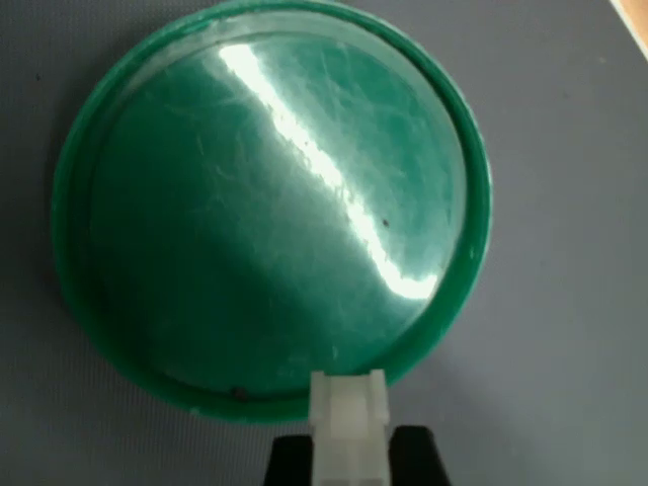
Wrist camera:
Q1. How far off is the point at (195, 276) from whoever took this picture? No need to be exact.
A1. roughly 14 centimeters

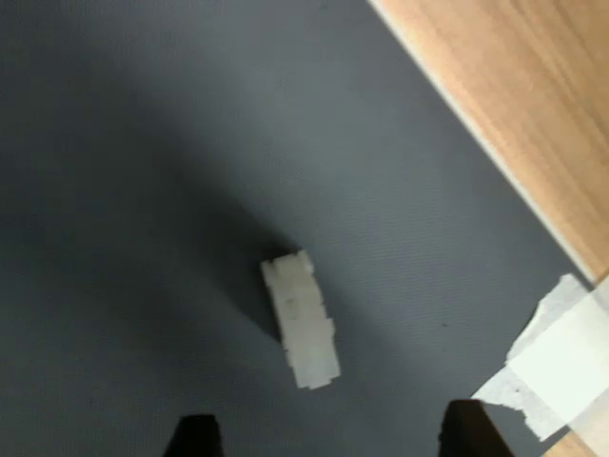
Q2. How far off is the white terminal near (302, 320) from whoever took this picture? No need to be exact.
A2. roughly 14 centimeters

